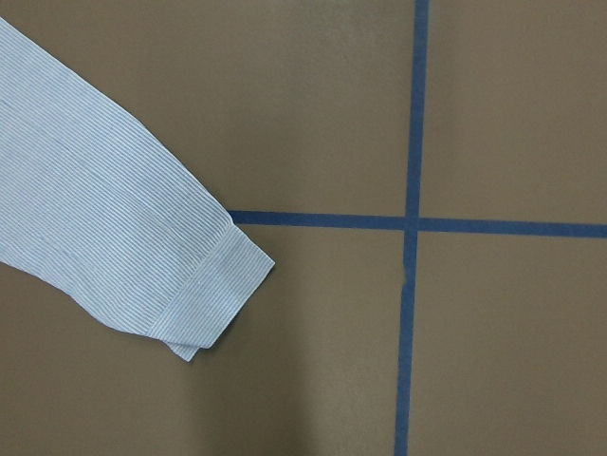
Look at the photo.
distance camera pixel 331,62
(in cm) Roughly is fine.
Roughly 32 cm.
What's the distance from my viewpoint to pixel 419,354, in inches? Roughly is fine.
13 in from the camera.
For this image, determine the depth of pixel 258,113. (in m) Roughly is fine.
0.33 m, roughly.
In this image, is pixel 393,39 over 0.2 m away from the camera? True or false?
True
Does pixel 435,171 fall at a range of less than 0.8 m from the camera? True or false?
True
